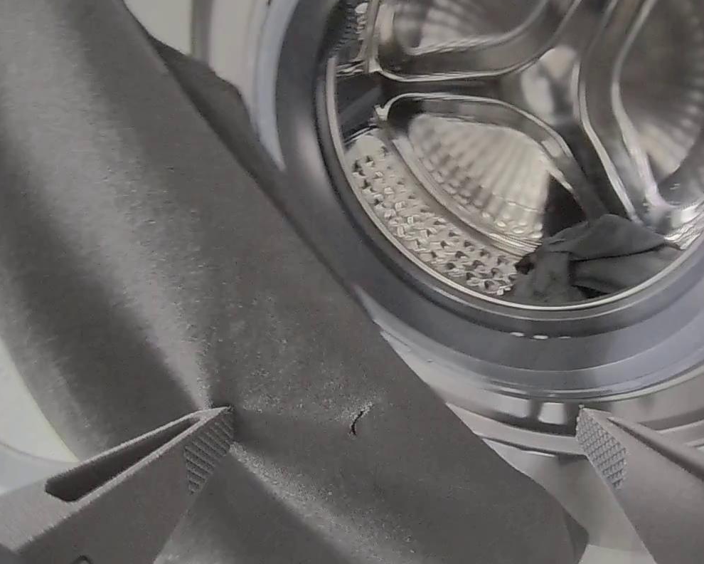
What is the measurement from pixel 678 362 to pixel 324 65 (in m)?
0.311

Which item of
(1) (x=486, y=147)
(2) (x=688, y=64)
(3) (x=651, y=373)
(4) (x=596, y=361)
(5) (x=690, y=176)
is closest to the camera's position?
(3) (x=651, y=373)

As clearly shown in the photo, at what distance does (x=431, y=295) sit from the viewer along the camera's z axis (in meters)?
0.334

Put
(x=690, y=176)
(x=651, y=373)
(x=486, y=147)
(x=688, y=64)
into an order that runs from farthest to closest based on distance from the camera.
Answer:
(x=486, y=147) → (x=690, y=176) → (x=688, y=64) → (x=651, y=373)

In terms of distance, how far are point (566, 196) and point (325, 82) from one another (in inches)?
13.58

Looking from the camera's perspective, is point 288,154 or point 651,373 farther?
point 288,154

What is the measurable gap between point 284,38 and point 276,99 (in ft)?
0.143

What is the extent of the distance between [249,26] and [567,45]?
1.073 ft

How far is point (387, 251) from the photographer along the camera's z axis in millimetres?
340

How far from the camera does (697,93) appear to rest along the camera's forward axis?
261mm

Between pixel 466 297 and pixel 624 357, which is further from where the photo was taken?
pixel 466 297

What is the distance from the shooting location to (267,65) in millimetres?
211

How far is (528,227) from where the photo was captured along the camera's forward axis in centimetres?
48.8

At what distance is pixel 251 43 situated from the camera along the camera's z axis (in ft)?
0.694

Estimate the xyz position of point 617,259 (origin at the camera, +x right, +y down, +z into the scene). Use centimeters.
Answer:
(25.2, -1.5, 30.0)

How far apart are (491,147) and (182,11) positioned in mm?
398

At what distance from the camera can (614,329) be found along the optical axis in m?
0.230

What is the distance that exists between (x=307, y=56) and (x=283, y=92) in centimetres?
3.1

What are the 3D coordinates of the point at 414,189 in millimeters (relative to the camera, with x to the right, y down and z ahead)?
(91, -136, 528)

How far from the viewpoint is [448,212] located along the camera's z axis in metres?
0.528

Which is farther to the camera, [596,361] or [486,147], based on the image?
[486,147]

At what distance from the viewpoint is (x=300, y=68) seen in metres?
0.229

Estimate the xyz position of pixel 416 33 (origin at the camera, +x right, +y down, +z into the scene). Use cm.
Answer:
(7.9, -32.6, 41.4)
